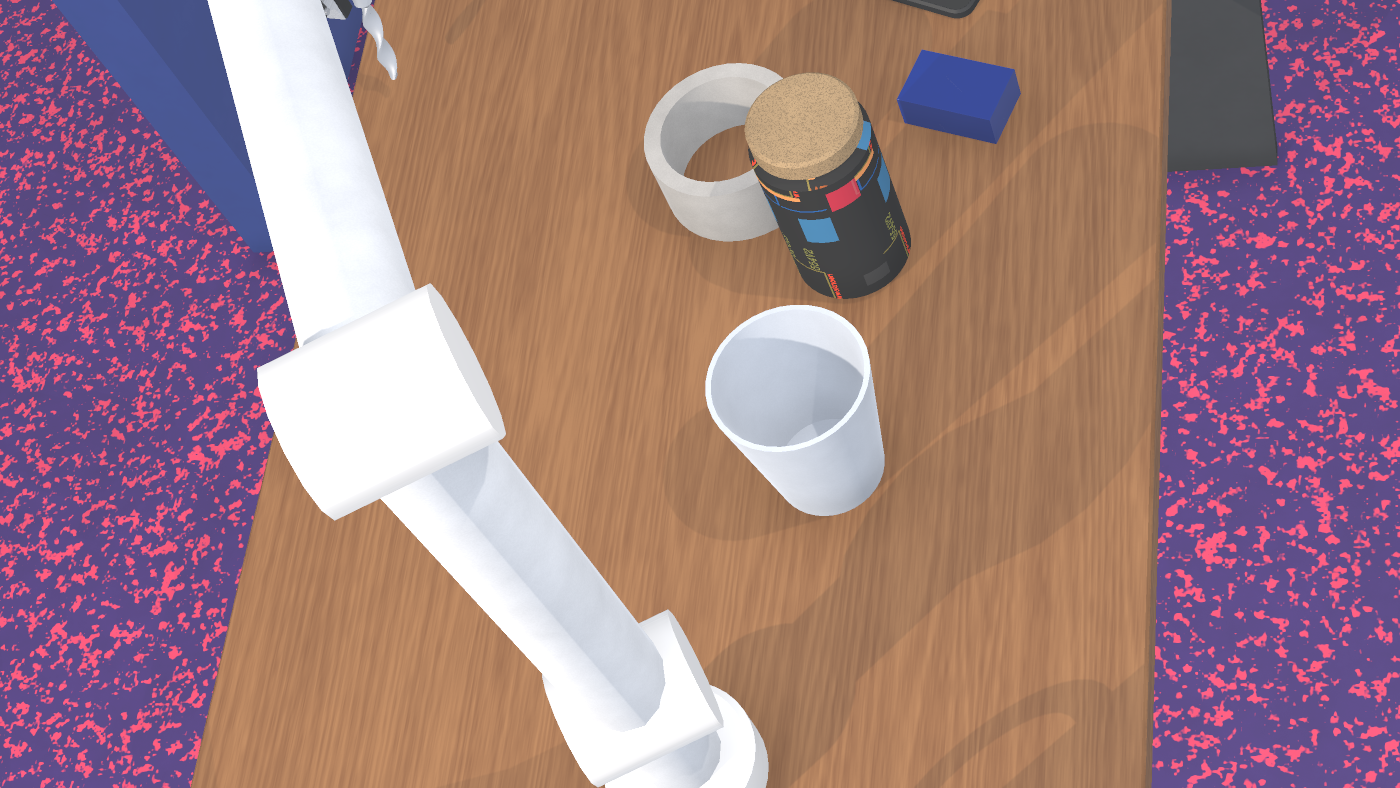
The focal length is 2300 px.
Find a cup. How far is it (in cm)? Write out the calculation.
Position in the image: (797, 401)
Opposite edges: (776, 308), (808, 513)
Span in pixels = √((808 - 776)² + (513 - 308)²) = 207 px
Actual span ≈ 11.7 cm
Depth = focal length · actual span / span in pixels = 2300 · 11.7 / 207 = 130.0 cm
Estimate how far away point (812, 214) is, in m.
1.257
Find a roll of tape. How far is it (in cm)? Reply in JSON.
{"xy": [690, 128], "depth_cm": 140.6}
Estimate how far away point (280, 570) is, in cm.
135.2
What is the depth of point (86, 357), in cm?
266.4
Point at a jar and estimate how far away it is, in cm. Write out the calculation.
Position in the image: (827, 185)
Opposite edges: (771, 208), (884, 163)
Span in pixels = √((884 - 771)² + (208 - 163)²) = 122 px
Actual span ≈ 6.7 cm
Depth = focal length · actual span / span in pixels = 2300 · 6.7 / 122 = 126.3 cm
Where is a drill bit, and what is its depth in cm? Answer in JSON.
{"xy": [376, 30], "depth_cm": 146.0}
